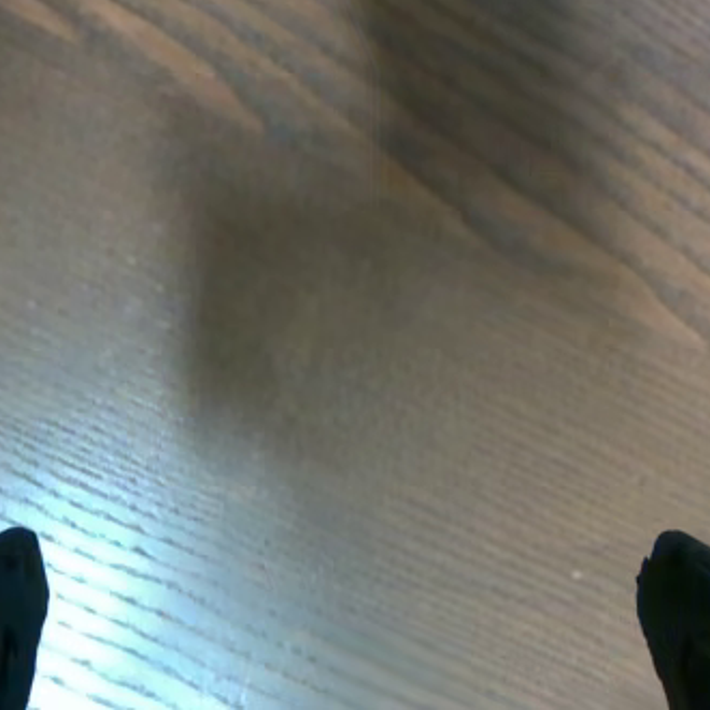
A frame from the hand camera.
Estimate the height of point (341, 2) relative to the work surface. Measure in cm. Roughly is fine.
0 centimetres

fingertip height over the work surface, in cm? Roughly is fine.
12 centimetres

